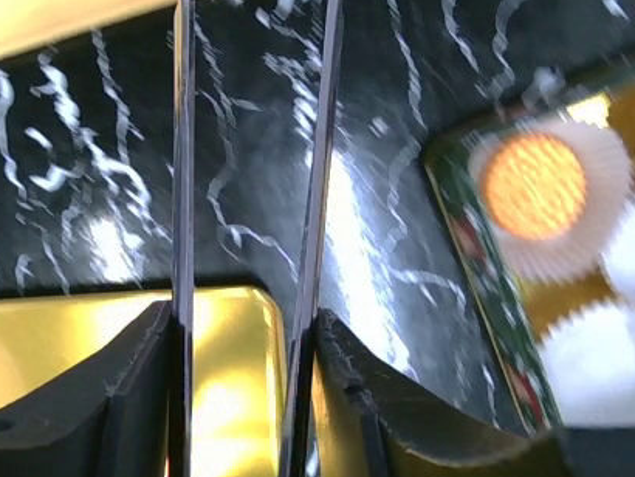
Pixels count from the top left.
Operator: Of the right or left border of the picture, which does the round orange cookie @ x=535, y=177 sit nearer to? Answer in JSON.
Robot: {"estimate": "right"}
Operator: With the camera turning rightward, would whatever is at the centre of the current view leave the shot later or earlier than the round orange cookie? Answer in JSON.
Robot: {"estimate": "earlier"}
